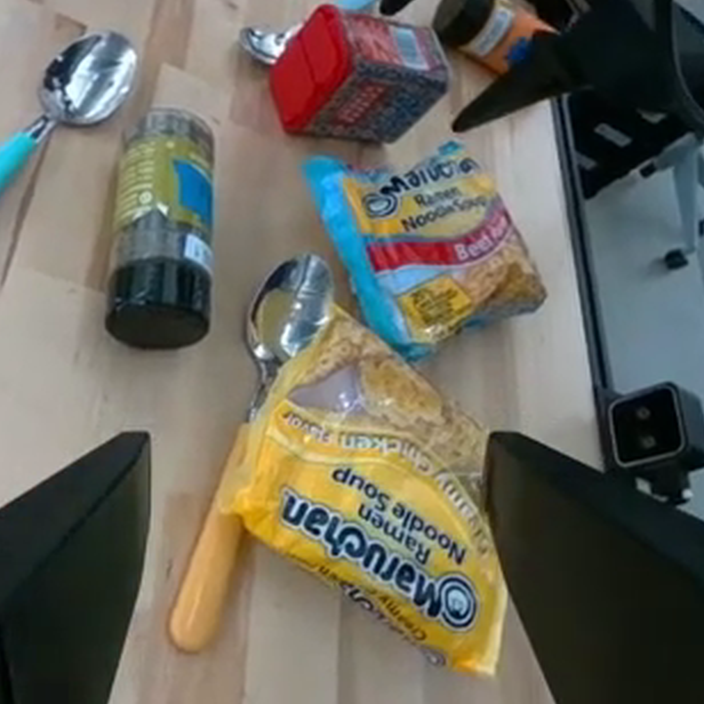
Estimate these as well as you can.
the red-lidded container near 360,72 grasp width (cm):
9.7
the spice bottle near 156,316 length (cm):
11.0
grip width for the spice bottle near 156,316 (cm):
4.1
the spice bottle near 156,316 or the red-lidded container near 360,72 in front:
spice bottle
